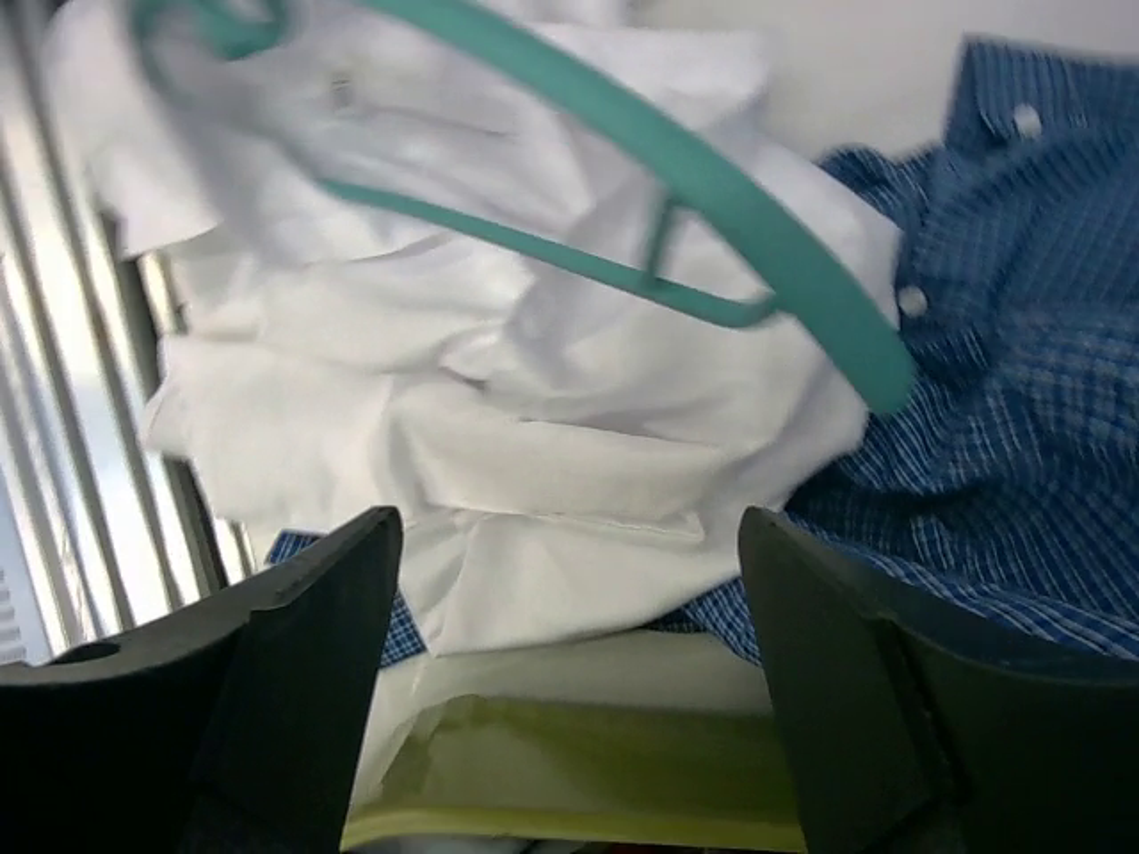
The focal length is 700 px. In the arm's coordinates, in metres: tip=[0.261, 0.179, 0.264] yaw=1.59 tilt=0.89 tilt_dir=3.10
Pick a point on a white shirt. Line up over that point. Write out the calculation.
White shirt: at (534, 427)
Where the gripper would land: (546, 484)
Offset right in the picture ≈ -0.005 m
Offset up in the picture ≈ 0.026 m
Picture right, in the arm's axes = (cos(yaw), sin(yaw)) = (cos(1.59), sin(1.59)) = (-0.019, 1.000)
Picture up, in the arm's axes = (-sin(yaw), cos(yaw)) = (-1.000, -0.019)
Move = offset right × picture right + offset up × picture up = -0.005 × (-0.019, 1.000) + 0.026 × (-1.000, -0.019) = (-0.026, -0.005) m
Goal = tip + move = (0.261, 0.179) + (-0.026, -0.005) = (0.235, 0.174) m
Distance to move = √((-0.026)² + (-0.005)²) = 0.026 m
Lined up before moving (within 0.02 m)? 0.026 ≥ 0.02, so no
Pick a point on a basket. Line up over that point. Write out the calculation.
Basket: at (534, 792)
Where the gripper would land: (546, 484)
Offset right in the picture ≈ -0.006 m
Offset up in the picture ≈ -0.112 m
Picture right, in the arm's axes = (cos(yaw), sin(yaw)) = (cos(1.59), sin(1.59)) = (-0.019, 1.000)
Picture up, in the arm's axes = (-sin(yaw), cos(yaw)) = (-1.000, -0.019)
Move = offset right × picture right + offset up × picture up = -0.006 × (-0.019, 1.000) + (-0.112) × (-1.000, -0.019) = (0.112, -0.004) m
Goal = tip + move = (0.261, 0.179) + (0.112, -0.004) = (0.373, 0.175) m
Distance to move = √(0.112² + (-0.004)²) = 0.112 m
Lined up before moving (within 0.02 m)? 0.112 ≥ 0.02, so no
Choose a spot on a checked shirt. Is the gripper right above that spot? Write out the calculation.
Checked shirt: at (1015, 408)
Where the gripper would land: (546, 484)
Offset right in the picture ≈ 0.171 m
Offset up in the picture ≈ 0.031 m
Picture right, in the arm's axes = (cos(yaw), sin(yaw)) = (cos(1.59), sin(1.59)) = (-0.019, 1.000)
Picture up, in the arm's axes = (-sin(yaw), cos(yaw)) = (-1.000, -0.019)
Move = offset right × picture right + offset up × picture up = 0.171 × (-0.019, 1.000) + 0.031 × (-1.000, -0.019) = (-0.034, 0.170) m
Goal = tip + move = (0.261, 0.179) + (-0.034, 0.170) = (0.227, 0.349) m
Distance to move = √((-0.034)² + 0.170²) = 0.173 m
Lined up (within 0.02 m)? 0.173 ≥ 0.02, so no
